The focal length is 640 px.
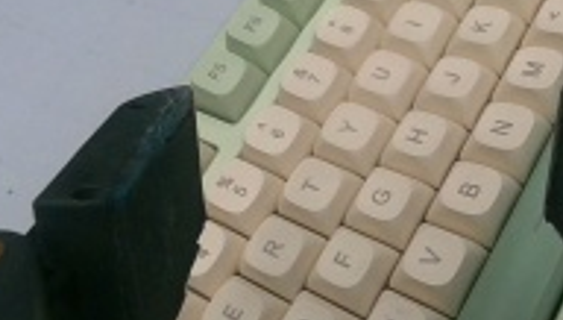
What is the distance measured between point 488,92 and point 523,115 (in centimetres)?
1.5

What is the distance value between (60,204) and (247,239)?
0.310ft

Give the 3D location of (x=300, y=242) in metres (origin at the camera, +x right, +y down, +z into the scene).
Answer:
(0.005, 0.021, 0.159)

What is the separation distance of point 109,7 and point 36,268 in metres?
0.248

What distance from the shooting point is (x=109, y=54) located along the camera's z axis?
28.5cm

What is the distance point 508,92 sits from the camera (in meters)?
0.160

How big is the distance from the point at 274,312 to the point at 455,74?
78 mm

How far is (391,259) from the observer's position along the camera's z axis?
151 millimetres

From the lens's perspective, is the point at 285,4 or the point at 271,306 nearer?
the point at 271,306

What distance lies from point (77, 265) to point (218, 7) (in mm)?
208

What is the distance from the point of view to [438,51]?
0.582 feet

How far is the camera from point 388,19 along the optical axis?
0.188 metres

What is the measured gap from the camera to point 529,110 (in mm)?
153

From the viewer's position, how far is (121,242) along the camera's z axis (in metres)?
0.078

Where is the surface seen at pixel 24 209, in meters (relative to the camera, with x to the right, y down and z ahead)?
(-0.097, 0.019, 0.254)

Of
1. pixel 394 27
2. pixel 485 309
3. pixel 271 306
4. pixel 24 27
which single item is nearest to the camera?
pixel 485 309

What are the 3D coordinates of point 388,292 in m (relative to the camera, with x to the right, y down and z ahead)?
(0.025, 0.031, 0.147)

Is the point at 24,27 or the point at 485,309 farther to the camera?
the point at 24,27

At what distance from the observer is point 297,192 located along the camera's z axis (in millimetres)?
166

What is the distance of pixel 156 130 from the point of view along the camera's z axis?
96 mm

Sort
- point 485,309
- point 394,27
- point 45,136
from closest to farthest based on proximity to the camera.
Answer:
point 485,309 → point 394,27 → point 45,136

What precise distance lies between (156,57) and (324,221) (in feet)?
0.452
